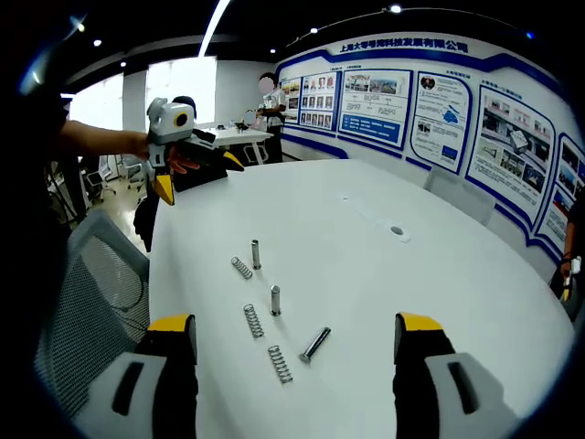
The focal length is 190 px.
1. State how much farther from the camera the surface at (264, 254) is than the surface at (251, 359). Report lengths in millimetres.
178
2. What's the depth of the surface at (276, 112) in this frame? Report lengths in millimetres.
2437
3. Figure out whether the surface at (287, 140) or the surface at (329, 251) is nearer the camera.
surface at (329, 251)
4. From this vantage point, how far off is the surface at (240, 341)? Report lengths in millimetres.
222
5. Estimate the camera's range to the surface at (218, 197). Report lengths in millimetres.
590
